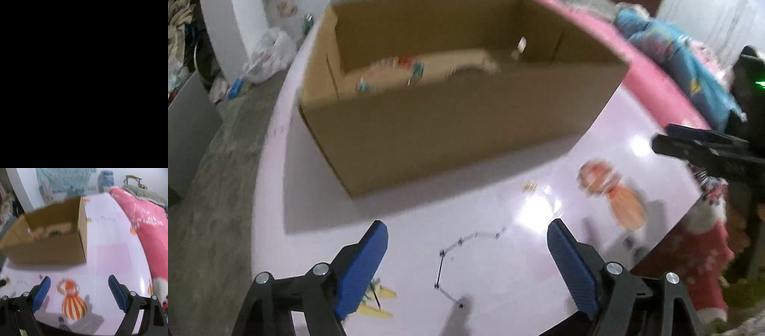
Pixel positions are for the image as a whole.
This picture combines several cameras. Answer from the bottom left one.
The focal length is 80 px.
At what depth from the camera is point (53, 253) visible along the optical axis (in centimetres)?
17.9

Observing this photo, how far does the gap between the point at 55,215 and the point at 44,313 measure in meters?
0.355

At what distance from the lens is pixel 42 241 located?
0.145m

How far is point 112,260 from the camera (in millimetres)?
210

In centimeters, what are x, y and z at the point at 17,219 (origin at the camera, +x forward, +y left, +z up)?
(27.1, 29.4, 14.9)

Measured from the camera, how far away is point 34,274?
22.3 centimetres

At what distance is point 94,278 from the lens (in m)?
0.194

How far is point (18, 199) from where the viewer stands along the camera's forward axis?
1.093 m

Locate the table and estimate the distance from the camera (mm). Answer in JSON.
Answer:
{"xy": [114, 260], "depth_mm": 208}

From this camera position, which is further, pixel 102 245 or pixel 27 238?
pixel 27 238

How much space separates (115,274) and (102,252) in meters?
0.072

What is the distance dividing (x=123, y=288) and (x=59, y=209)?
13.26 inches

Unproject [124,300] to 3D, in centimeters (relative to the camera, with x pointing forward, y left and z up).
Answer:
(6.4, -3.9, -4.6)

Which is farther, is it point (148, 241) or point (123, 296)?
point (148, 241)

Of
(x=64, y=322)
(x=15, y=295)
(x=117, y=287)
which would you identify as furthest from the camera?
(x=15, y=295)

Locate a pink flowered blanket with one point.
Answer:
(155,232)

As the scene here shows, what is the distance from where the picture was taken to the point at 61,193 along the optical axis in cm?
158.0

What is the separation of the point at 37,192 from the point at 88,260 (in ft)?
6.773

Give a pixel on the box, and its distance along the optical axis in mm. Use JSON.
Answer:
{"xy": [47, 252], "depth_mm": 174}

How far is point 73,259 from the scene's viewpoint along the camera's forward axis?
20.0 cm
